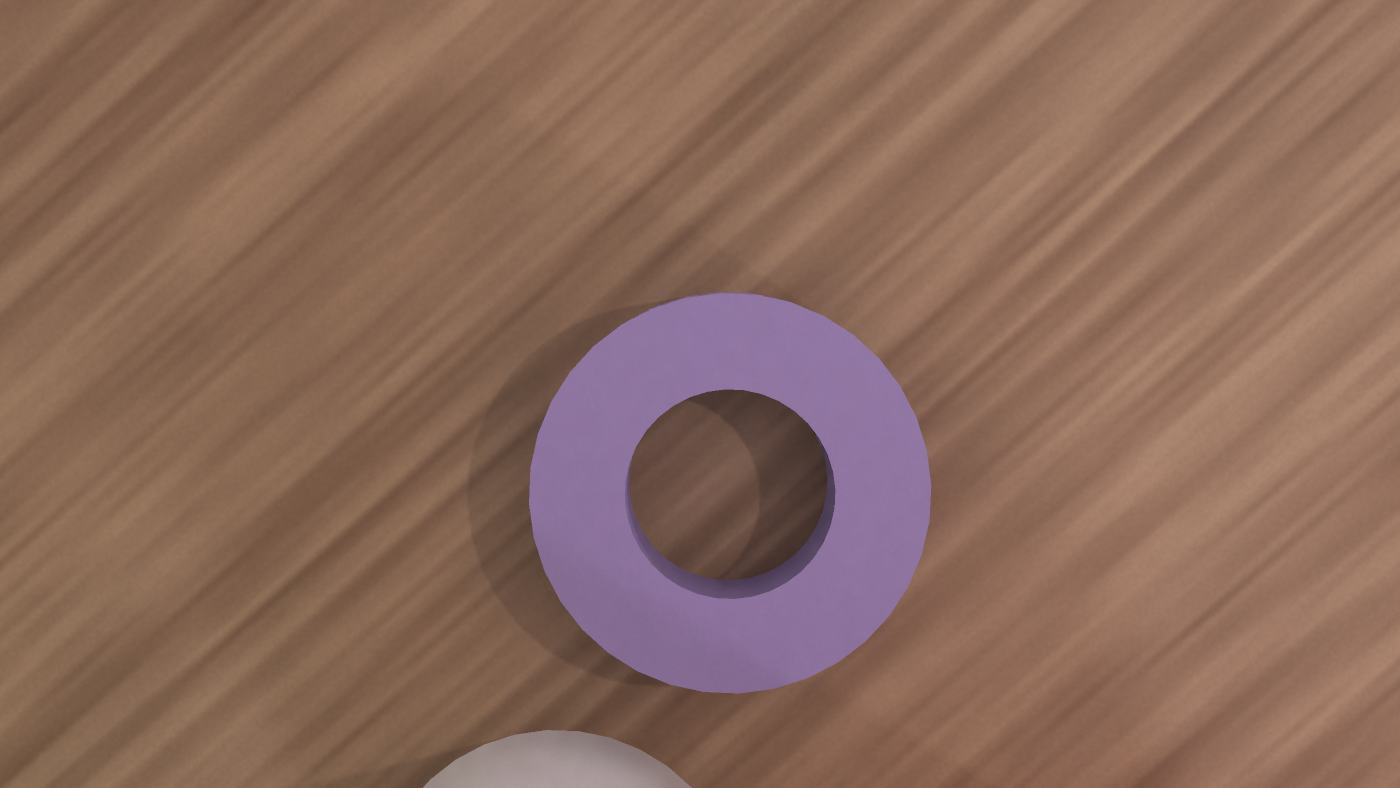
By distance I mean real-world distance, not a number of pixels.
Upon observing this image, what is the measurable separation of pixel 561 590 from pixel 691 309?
0.047 m

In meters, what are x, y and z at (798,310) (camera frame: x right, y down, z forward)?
(0.015, -0.013, 0.307)

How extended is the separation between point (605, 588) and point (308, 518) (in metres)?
0.053

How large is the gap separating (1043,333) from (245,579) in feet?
0.441

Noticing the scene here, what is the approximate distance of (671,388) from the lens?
0.308 metres

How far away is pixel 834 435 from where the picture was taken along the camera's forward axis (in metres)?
0.308

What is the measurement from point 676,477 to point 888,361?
39 millimetres

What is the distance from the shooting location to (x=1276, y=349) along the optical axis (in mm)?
327

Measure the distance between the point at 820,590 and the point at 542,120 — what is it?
8.7cm

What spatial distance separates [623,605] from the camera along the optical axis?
31.0cm

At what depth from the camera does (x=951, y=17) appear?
32.3cm

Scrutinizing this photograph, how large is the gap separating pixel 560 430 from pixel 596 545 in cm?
1.8

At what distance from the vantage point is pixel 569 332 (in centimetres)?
32.6

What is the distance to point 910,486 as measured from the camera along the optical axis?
30.9 cm

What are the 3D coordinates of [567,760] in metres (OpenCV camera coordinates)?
(-0.020, 0.056, 0.310)

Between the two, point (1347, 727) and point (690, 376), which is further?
point (1347, 727)

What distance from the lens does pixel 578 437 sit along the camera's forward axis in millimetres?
308

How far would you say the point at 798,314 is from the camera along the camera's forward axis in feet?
1.008

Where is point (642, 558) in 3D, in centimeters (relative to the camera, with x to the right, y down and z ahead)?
(-0.9, 2.5, 30.9)
